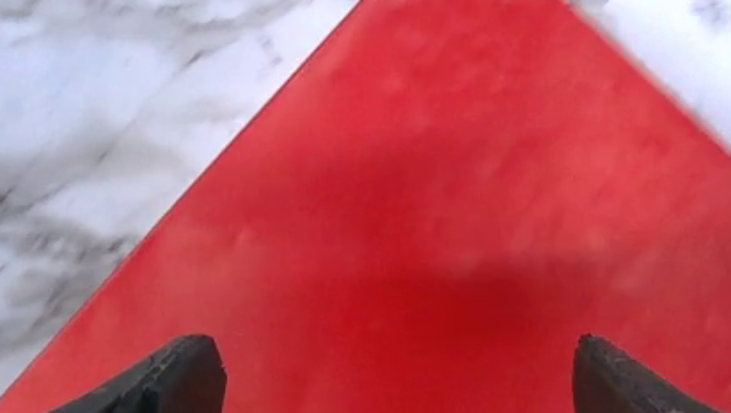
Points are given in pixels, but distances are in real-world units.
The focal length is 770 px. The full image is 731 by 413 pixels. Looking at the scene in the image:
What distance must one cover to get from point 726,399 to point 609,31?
0.14 meters

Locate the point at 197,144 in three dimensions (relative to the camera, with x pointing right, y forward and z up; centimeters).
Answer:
(-6.4, 30.3, 2.3)

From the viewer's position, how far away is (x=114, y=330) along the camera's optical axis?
0.23 m

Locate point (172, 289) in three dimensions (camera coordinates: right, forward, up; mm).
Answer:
(-56, 230, -25)

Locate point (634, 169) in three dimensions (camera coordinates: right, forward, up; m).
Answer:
(0.077, 0.217, 0.011)

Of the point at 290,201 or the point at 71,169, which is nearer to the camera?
the point at 290,201

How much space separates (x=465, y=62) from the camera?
0.22 metres

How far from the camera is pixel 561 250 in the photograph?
0.22m

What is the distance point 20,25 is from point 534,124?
0.21 metres

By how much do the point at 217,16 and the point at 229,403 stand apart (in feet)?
0.49

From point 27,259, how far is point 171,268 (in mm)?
112

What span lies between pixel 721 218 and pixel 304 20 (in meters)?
0.17

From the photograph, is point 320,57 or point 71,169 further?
point 71,169

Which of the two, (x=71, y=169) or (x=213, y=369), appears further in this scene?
(x=71, y=169)

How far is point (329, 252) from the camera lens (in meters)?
0.22

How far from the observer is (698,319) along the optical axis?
0.21m

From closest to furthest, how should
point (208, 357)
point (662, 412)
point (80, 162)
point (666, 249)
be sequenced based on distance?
point (662, 412)
point (208, 357)
point (666, 249)
point (80, 162)

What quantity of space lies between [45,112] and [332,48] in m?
0.14

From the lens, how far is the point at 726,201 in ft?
0.70

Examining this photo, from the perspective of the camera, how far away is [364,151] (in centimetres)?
22.4

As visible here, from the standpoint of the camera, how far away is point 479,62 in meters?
0.22

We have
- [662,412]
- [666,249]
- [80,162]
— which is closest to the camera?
[662,412]

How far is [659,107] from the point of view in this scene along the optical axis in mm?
219
